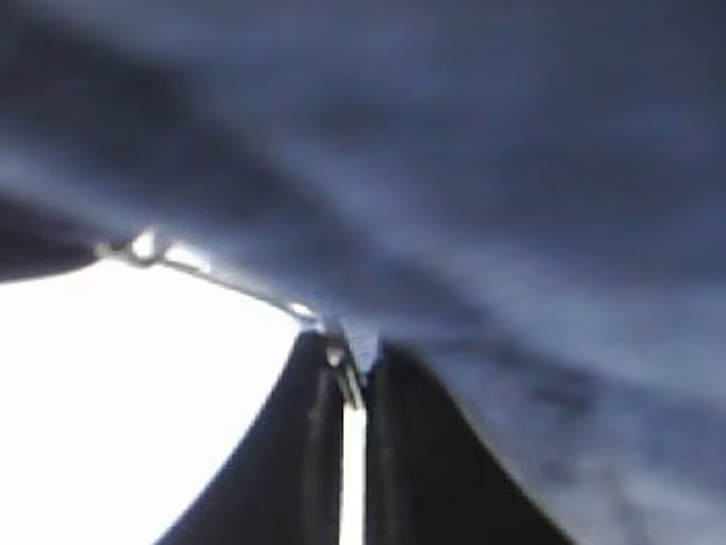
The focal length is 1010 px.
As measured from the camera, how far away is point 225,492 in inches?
3.36

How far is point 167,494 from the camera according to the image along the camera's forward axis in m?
0.192

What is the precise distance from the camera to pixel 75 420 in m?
0.201

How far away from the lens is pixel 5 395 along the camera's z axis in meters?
0.207

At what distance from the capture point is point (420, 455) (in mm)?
92

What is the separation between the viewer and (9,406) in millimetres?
207
